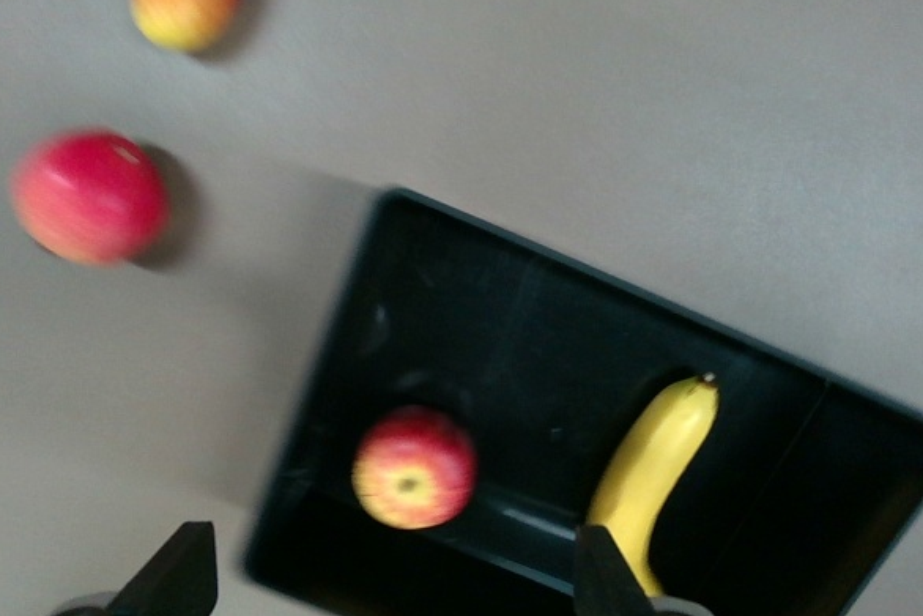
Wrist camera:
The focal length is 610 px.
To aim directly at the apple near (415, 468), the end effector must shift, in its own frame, down.
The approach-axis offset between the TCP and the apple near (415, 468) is 19.2 centimetres.
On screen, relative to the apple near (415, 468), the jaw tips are lower.
